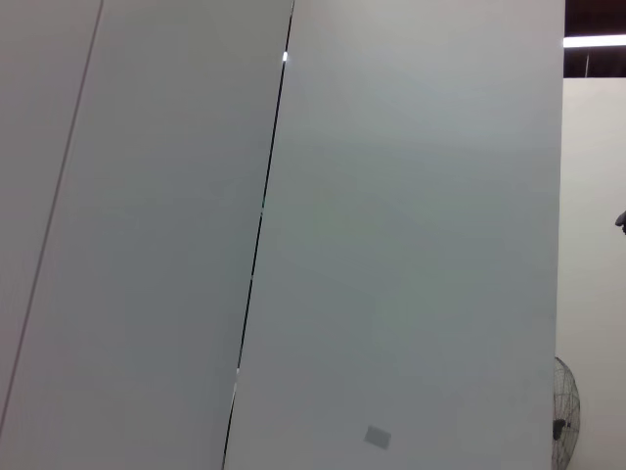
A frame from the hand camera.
Find the distance between the spot at <128, 448> and the camera.
A: 103 centimetres
B: 58 centimetres
-> B
How far is the fan at <565, 411> from where the picture was taken?
A: 363 centimetres
B: 244 centimetres
-> B
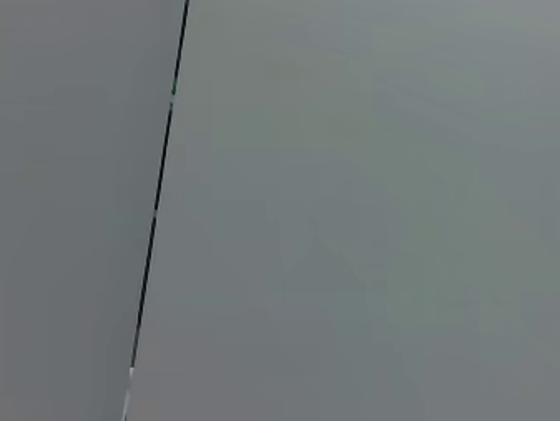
Find the distance between the pale panelled wall at <399, 177> and the camera.
A: 116 centimetres
B: 79 centimetres
-> B
How far is the spot at <308, 192> from where the picture was taken?
A: 345 centimetres
B: 81 centimetres
C: 167 centimetres
D: 39 centimetres
-> B
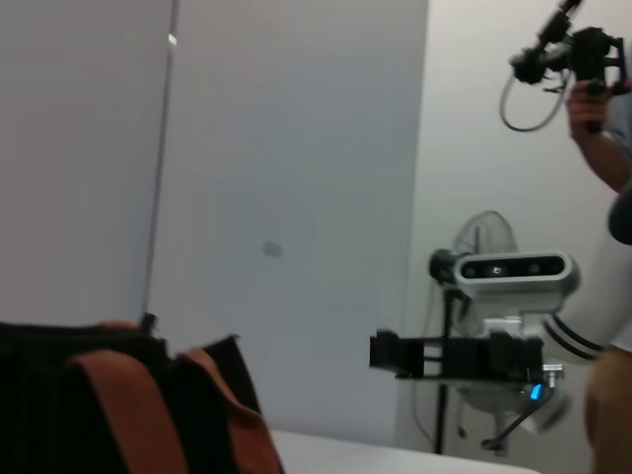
Find the distance between the spot at <424, 184> and the camera.
A: 88 centimetres
B: 279 centimetres
C: 190 centimetres
D: 129 centimetres
-> B
How far is the spot at <535, 216> from where the picture was taken?
A: 190 centimetres
B: 268 centimetres
-> B
